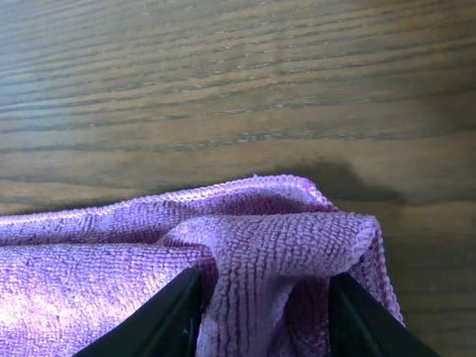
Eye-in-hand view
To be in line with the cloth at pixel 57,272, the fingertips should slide 7.5 centimeters left.
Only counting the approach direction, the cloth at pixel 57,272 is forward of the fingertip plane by 1.8 centimeters.
